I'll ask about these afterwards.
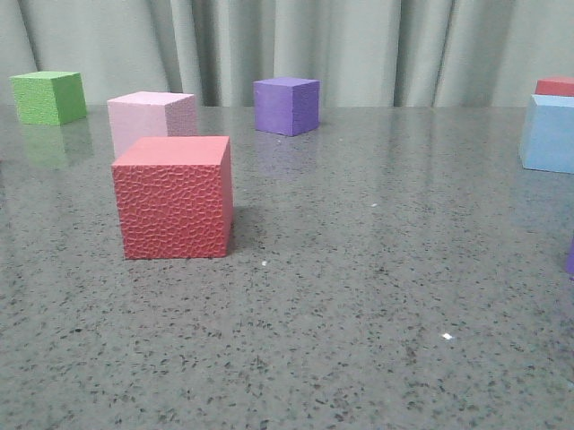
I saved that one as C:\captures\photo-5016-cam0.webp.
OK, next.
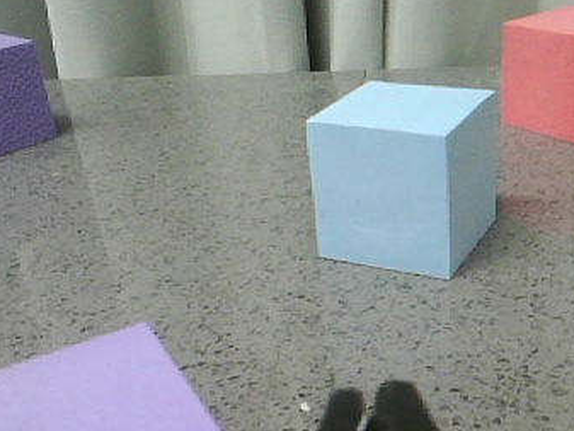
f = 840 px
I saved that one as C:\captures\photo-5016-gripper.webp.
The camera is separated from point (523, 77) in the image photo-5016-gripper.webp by 466 millimeters.
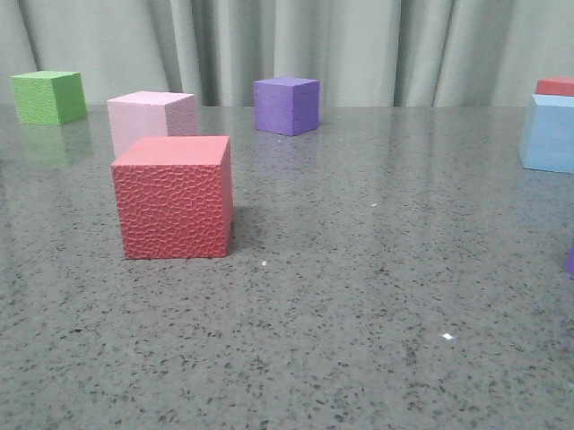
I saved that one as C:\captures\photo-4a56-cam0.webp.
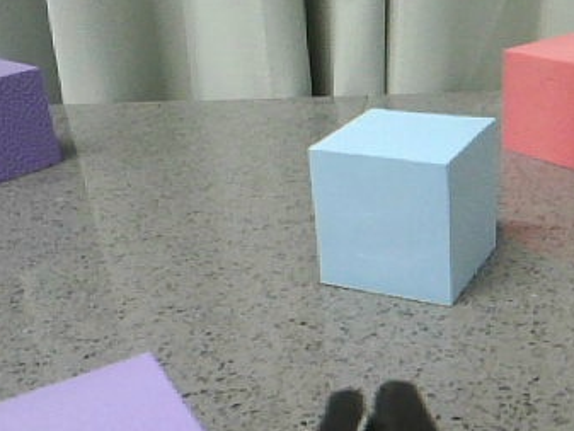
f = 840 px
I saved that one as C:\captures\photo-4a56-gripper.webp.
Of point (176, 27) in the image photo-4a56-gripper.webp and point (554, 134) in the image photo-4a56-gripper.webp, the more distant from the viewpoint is point (176, 27) in the image photo-4a56-gripper.webp.
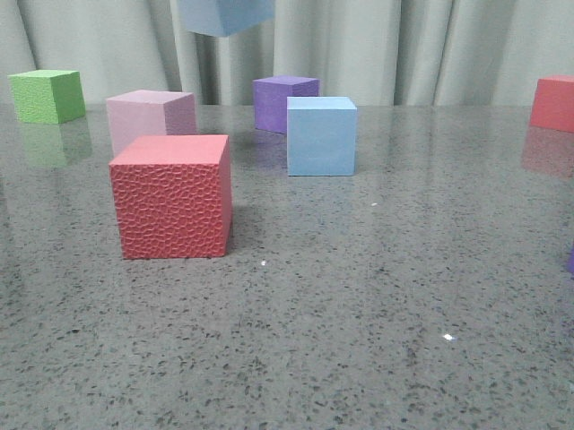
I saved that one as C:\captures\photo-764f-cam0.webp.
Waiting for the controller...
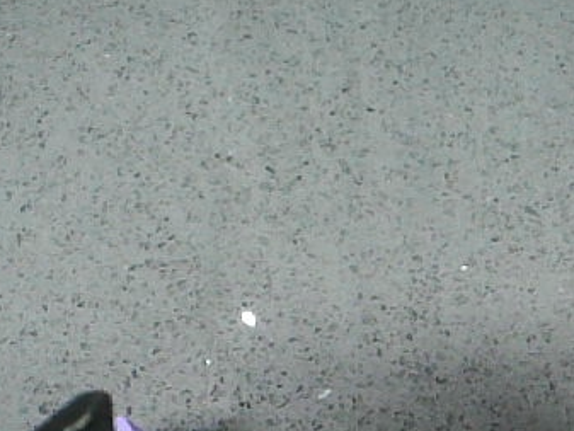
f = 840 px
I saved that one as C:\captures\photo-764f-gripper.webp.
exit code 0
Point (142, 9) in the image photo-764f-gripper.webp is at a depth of 379 millimeters.
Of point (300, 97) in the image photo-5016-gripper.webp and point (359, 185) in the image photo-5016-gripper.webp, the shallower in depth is point (359, 185) in the image photo-5016-gripper.webp.
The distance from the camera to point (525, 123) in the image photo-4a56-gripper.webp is 474 millimeters.
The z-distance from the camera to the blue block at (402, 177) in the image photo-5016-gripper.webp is 321 millimeters.
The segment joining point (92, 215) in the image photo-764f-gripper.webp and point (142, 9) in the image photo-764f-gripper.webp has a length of 100 millimeters.
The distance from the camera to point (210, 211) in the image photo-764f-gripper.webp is 334 millimeters.
